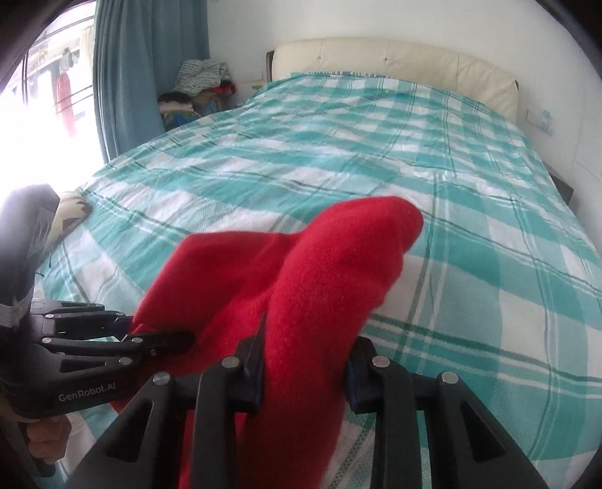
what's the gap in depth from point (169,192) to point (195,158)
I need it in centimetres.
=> 15.8
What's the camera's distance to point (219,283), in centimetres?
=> 15.9
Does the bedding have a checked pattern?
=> Yes, the bedding has a checked pattern.
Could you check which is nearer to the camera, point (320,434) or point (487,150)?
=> point (320,434)
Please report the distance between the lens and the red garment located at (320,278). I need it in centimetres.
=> 9.4
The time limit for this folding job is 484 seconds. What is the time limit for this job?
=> 484 seconds
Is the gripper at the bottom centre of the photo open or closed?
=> Partly open, with red cloth between its fingers
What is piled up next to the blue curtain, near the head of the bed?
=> A pile of folded fabric or clothes
